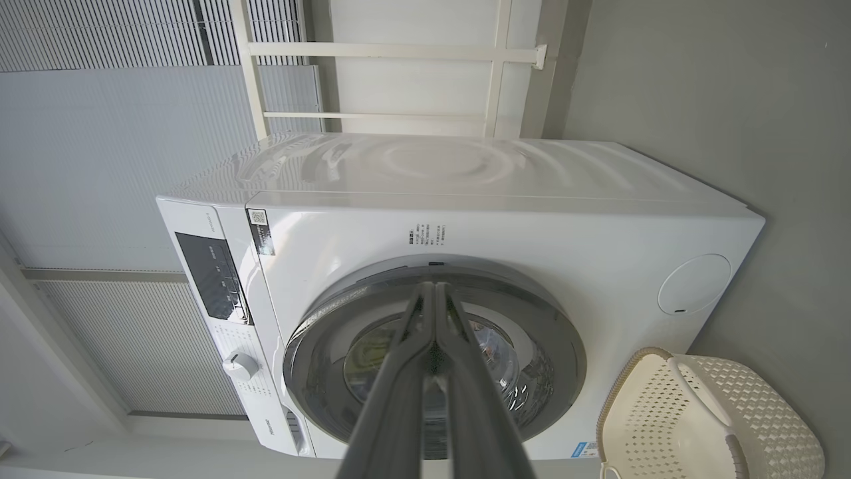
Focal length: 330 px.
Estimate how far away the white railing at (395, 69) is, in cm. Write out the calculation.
Physical size ≈ 81.5 cm
Opposite edges: (242, 69), (502, 69)
Apparent size = 502 - 242 = 260 px
Depth = focal length * physical size / apparent size = 330 * 81.5 / 260 = 103.4 cm
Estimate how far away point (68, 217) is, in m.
1.321
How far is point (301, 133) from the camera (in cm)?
70.9
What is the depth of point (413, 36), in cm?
102.2
